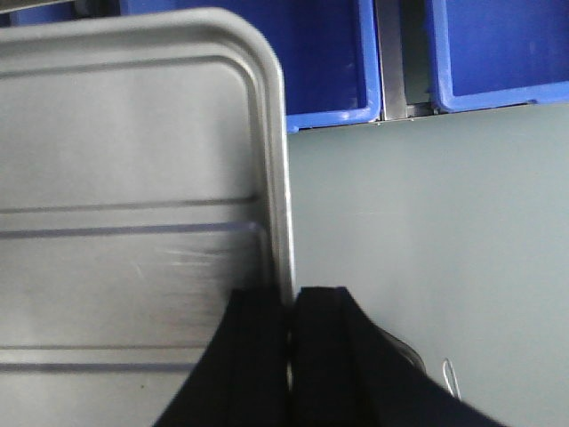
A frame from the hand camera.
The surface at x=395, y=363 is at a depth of 7.9cm.
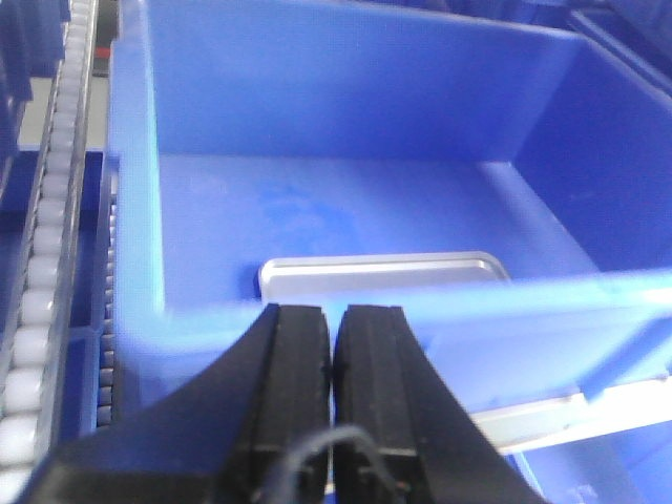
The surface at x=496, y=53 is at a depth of 53.9cm.
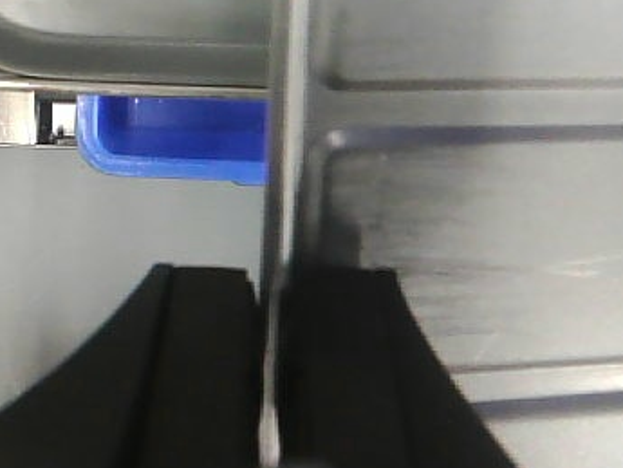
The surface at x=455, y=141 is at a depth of 13.9cm.
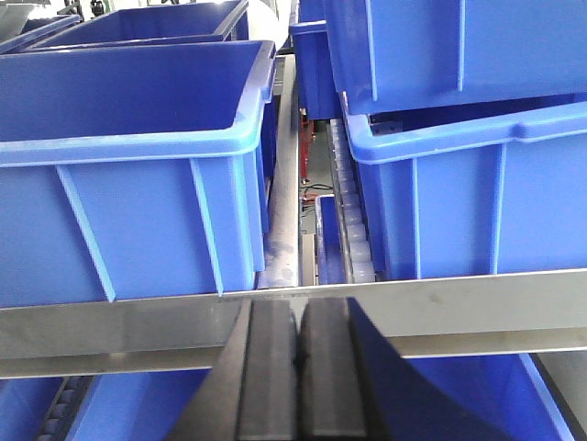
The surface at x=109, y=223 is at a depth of 36.6cm.
